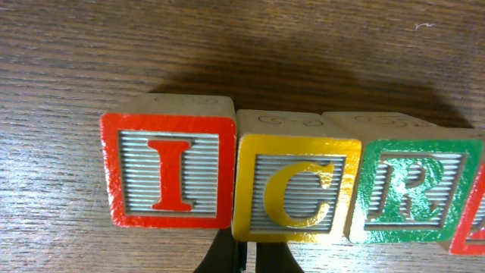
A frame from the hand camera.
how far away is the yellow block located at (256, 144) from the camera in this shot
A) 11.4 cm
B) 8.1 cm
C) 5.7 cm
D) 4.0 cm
C) 5.7 cm
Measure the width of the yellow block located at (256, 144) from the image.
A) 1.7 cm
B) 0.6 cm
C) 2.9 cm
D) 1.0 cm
C) 2.9 cm
